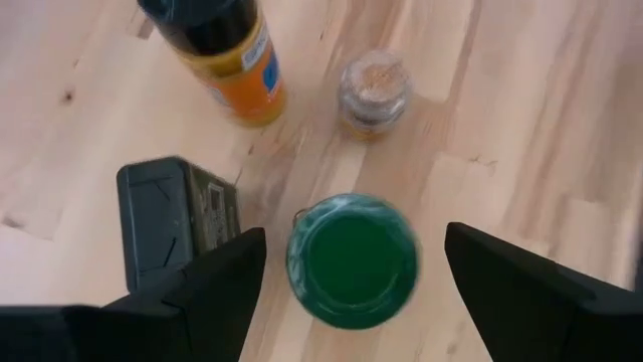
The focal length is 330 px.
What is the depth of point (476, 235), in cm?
9.4
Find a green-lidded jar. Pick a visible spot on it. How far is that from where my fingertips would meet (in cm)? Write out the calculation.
Where the fingertips would meet: at (354, 241), depth ~ 11.0 cm
Green-lidded jar: at (352, 262), depth ~ 11.1 cm
Ahead = object depth - fingertip depth = 11.1 - 11.0 = 0.1 cm
Right of the fingertips ~ -0.1 cm
Down from the fingertips ~ 0.8 cm
Distance = sqrt(ahead**2 + right**2 + down**2) = sqrt(0.1**2 + (-0.1)**2 + 0.8**2) = 0.8 cm
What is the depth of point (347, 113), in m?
0.193
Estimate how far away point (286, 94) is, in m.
0.232
